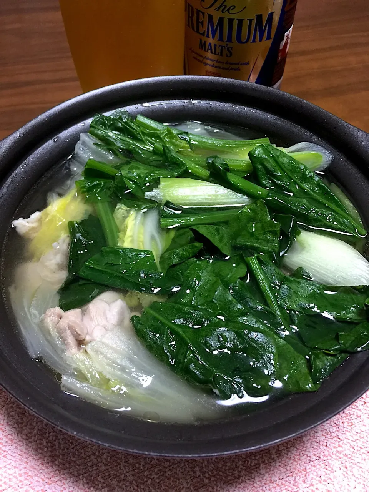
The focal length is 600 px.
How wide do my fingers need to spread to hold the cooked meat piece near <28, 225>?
0.014 metres.
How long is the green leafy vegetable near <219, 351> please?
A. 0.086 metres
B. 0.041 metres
A. 0.086 metres
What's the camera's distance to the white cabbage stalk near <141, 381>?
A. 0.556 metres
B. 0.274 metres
B. 0.274 metres
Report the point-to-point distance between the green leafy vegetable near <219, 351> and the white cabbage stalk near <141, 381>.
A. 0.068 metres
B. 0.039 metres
B. 0.039 metres
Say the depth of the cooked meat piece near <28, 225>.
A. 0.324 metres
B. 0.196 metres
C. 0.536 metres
A. 0.324 metres
